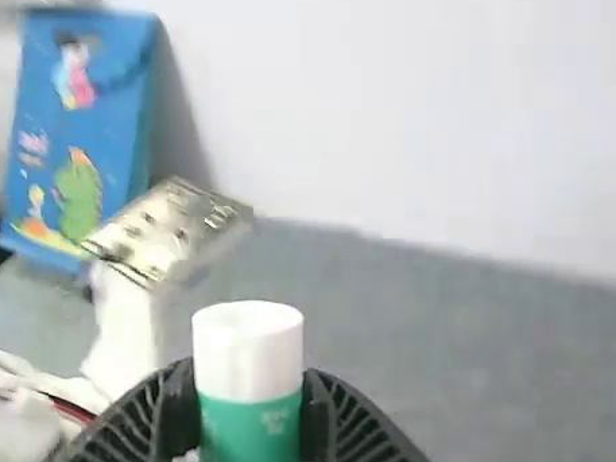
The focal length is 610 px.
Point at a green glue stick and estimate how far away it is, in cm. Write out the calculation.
Location: (248, 458)
Edge pixels: (200, 452), (298, 452)
Size in the image = 298 - 200 = 98 px
Physical size ~ 2.0 cm
Depth = focal length * physical size / size in the image = 610 * 2.0 / 98 = 12.4 cm
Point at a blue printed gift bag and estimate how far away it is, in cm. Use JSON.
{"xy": [81, 134], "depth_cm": 64.9}
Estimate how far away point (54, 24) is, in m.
0.668
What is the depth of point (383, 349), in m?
0.507
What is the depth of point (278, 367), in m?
0.113
